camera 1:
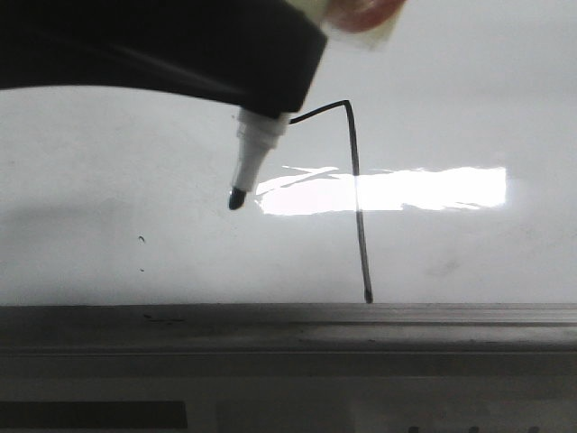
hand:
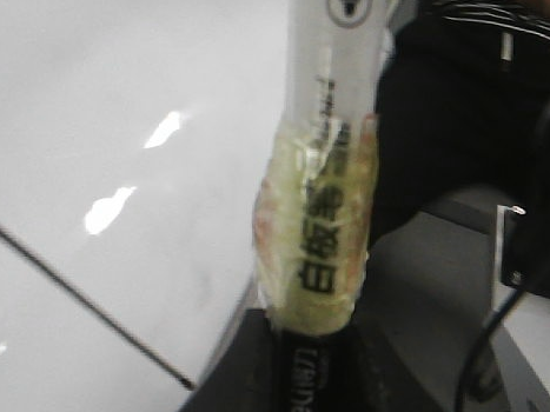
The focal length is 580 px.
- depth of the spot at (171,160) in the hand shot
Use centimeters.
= 26.4
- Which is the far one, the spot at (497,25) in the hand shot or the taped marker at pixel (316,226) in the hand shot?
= spot at (497,25) in the hand shot
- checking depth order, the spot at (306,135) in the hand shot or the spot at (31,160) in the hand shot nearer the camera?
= spot at (306,135) in the hand shot
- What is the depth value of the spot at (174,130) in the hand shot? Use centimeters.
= 27.2
